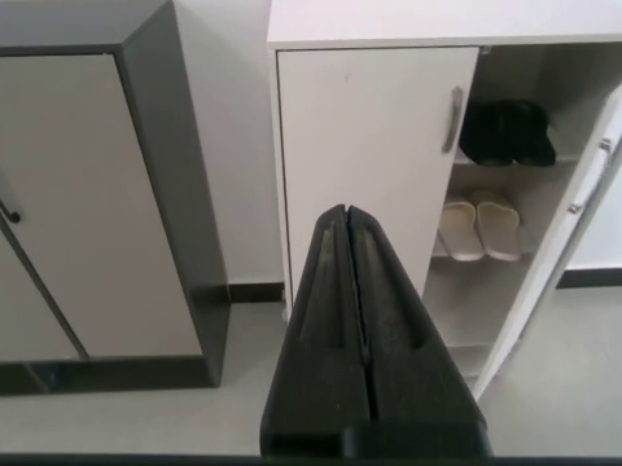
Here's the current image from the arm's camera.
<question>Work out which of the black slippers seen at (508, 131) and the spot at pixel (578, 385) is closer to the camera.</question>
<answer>black slippers seen at (508, 131)</answer>
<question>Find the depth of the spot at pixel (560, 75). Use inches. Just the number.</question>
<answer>27.0</answer>
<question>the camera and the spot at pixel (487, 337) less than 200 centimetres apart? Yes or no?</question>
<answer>yes</answer>
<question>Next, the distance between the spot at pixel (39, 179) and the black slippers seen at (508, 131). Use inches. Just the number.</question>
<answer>26.7</answer>
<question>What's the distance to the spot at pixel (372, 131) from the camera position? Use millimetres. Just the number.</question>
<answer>532</answer>
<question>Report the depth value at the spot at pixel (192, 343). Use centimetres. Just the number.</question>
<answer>79.4</answer>
